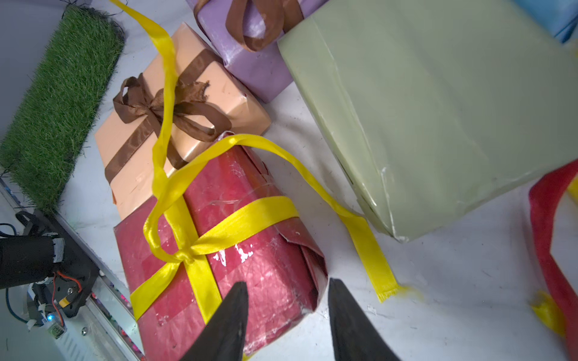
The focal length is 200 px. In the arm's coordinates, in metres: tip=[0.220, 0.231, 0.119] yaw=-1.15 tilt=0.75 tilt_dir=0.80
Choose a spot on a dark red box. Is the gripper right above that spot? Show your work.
Dark red box: at (250, 250)
Spot straight below the gripper: (305, 274)
Offset right in the image ≈ -0.036 m
Offset up in the image ≈ 0.013 m
Image right, in the arm's axes = (cos(yaw), sin(yaw)) = (cos(-1.15), sin(-1.15)) = (0.408, -0.913)
Image up, in the arm's axes = (-sin(yaw), cos(yaw)) = (0.913, 0.408)
Move = offset right * image right + offset up * image up = -0.036 * (0.408, -0.913) + 0.013 * (0.913, 0.408) = (-0.003, 0.038) m
New position = tip + move = (0.220, 0.231) + (-0.003, 0.038) = (0.217, 0.269) m
Distance to move = sqrt((-0.003)^2 + 0.038^2) = 0.038 m
Lined up (within 0.02 m)? 0.038 >= 0.02, so no
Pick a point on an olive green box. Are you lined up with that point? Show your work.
Olive green box: at (437, 109)
Spot straight below the gripper: (305, 274)
Offset right in the image ≈ 0.083 m
Offset up in the image ≈ 0.092 m
Image right, in the arm's axes = (cos(yaw), sin(yaw)) = (cos(-1.15), sin(-1.15)) = (0.408, -0.913)
Image up, in the arm's axes = (-sin(yaw), cos(yaw)) = (0.913, 0.408)
Move = offset right * image right + offset up * image up = 0.083 * (0.408, -0.913) + 0.092 * (0.913, 0.408) = (0.118, -0.038) m
New position = tip + move = (0.220, 0.231) + (0.118, -0.038) = (0.338, 0.193) m
Distance to move = sqrt(0.118^2 + (-0.038)^2) = 0.124 m
Lined up (within 0.02 m)? 0.124 >= 0.02, so no
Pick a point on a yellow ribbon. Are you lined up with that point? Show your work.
Yellow ribbon: at (188, 253)
Spot straight below the gripper: (305, 274)
Offset right in the image ≈ -0.079 m
Offset up in the image ≈ 0.010 m
Image right, in the arm's axes = (cos(yaw), sin(yaw)) = (cos(-1.15), sin(-1.15)) = (0.408, -0.913)
Image up, in the arm's axes = (-sin(yaw), cos(yaw)) = (0.913, 0.408)
Move = offset right * image right + offset up * image up = -0.079 * (0.408, -0.913) + 0.010 * (0.913, 0.408) = (-0.023, 0.076) m
New position = tip + move = (0.220, 0.231) + (-0.023, 0.076) = (0.197, 0.307) m
Distance to move = sqrt((-0.023)^2 + 0.076^2) = 0.079 m
Lined up (within 0.02 m)? 0.079 >= 0.02, so no
